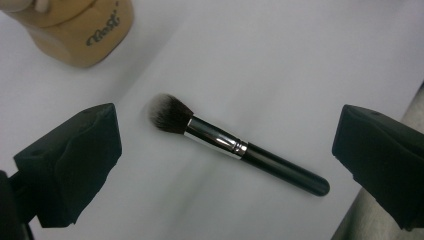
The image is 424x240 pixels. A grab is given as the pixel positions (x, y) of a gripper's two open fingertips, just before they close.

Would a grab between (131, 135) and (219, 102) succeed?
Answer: Yes

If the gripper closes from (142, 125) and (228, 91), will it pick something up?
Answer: No

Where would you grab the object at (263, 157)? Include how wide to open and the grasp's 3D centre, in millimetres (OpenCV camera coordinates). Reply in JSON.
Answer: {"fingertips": [[229, 170], [247, 127]], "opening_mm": 40, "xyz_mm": [23, 24, 186]}

